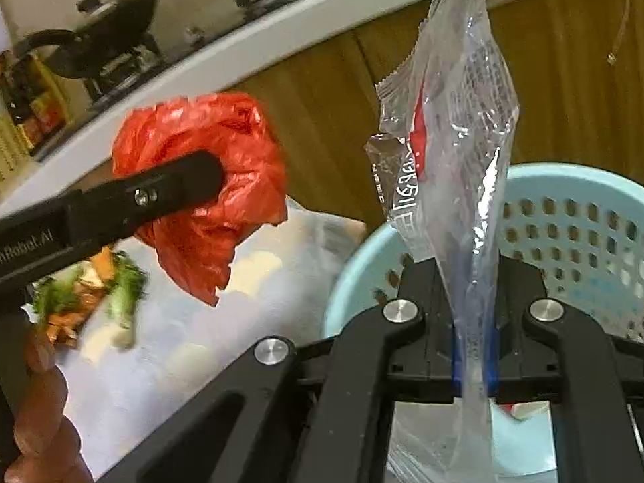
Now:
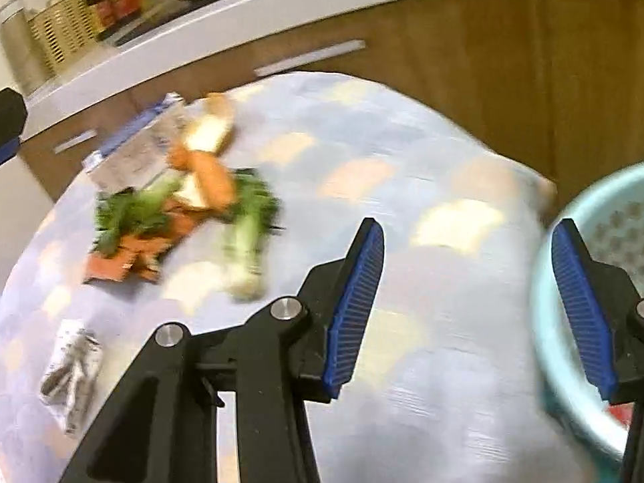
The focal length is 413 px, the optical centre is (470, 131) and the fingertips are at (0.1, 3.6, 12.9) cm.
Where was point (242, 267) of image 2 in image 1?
[116, 324]
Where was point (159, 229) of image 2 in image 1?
[72, 306]
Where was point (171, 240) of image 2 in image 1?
[83, 314]
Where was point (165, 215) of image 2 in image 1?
[77, 295]
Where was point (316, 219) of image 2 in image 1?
[170, 283]
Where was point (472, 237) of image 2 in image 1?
[256, 282]
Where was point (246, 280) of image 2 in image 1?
[119, 333]
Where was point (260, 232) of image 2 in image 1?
[131, 298]
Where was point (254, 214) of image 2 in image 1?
[125, 285]
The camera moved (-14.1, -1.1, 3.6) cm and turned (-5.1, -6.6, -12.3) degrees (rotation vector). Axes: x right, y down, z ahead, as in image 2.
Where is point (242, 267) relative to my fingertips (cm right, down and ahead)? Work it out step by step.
Match in image 1: (116, 324)
Lens distortion: too large to triangulate
Depth by eye ≈ 21.4 cm
Right of the camera ≈ -13.9 cm
Down from the camera ≈ 8.3 cm
Offset = (right, down, depth) - fingertips = (-13.9, 8.3, 21.4) - (0.1, 3.6, 12.9) = (-14.0, 4.7, 8.5) cm
Is that point where the fingertips would close? no
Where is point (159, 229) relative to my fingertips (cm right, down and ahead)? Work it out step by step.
Match in image 1: (72, 306)
Lens distortion: too large to triangulate
Depth by eye ≈ 24.0 cm
Right of the camera ≈ -23.6 cm
Down from the camera ≈ 7.4 cm
Offset = (right, down, depth) - fingertips = (-23.6, 7.4, 24.0) - (0.1, 3.6, 12.9) = (-23.7, 3.8, 11.1) cm
Is that point where the fingertips would close? no
